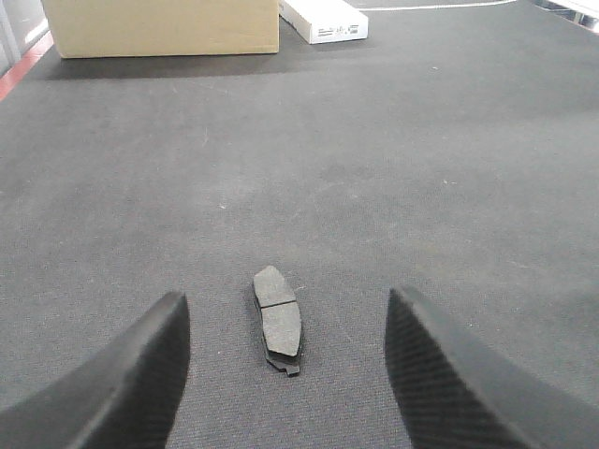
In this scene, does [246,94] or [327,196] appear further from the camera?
[246,94]

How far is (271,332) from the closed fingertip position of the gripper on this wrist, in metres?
0.265

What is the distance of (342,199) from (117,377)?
48.1 cm

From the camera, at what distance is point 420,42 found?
40.84 inches

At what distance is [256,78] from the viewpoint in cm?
86.9

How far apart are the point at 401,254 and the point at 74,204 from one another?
0.374 meters

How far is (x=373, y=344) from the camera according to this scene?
38.1 cm

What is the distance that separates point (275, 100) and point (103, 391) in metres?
0.743

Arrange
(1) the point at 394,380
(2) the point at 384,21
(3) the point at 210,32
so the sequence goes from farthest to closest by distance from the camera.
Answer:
(2) the point at 384,21, (3) the point at 210,32, (1) the point at 394,380

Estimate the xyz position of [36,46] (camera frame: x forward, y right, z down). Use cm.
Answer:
(105.2, -56.9, -35.8)

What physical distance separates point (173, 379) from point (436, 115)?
703mm

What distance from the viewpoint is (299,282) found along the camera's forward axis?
0.437m

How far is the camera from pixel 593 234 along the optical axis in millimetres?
492

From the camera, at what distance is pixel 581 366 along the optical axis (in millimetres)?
363

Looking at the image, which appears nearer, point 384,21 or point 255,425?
point 255,425

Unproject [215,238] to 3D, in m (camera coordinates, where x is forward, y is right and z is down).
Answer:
(0.490, -0.077, 0.037)

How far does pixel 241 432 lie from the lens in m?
0.322

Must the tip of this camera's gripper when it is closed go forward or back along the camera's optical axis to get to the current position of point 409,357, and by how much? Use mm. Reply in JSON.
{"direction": "back", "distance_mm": 17}

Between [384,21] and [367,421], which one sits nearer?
[367,421]

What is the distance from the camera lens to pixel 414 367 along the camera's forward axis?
0.330 ft

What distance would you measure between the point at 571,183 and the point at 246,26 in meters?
0.662

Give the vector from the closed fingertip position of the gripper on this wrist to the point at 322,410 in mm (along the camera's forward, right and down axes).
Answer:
(215, 24, 119)

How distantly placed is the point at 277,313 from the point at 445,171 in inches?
12.77

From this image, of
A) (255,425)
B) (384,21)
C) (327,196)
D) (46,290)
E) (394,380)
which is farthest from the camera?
(384,21)

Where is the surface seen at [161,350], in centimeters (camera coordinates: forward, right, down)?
(9.3, -2.5, 2.9)

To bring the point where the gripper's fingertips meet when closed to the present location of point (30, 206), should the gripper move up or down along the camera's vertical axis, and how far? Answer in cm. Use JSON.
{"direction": "up", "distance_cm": 2.8}

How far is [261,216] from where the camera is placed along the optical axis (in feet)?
1.709
